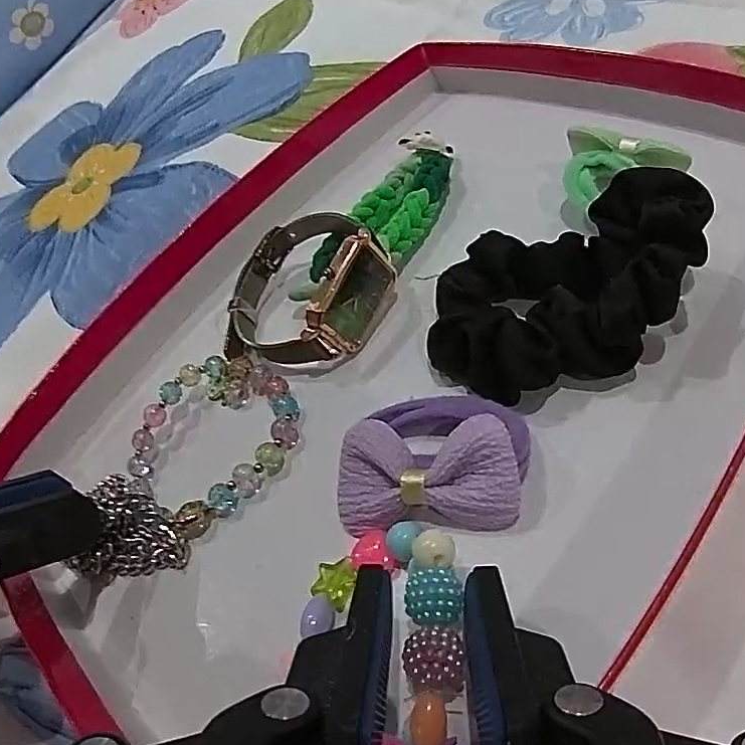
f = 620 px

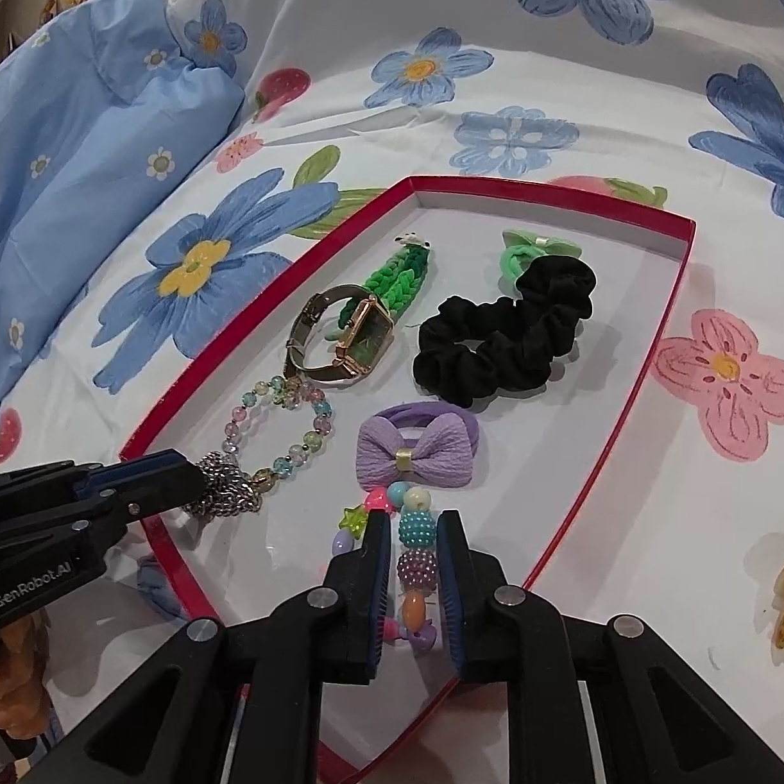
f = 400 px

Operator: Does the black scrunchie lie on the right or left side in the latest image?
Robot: Right.
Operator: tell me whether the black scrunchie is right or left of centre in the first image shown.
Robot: Right.
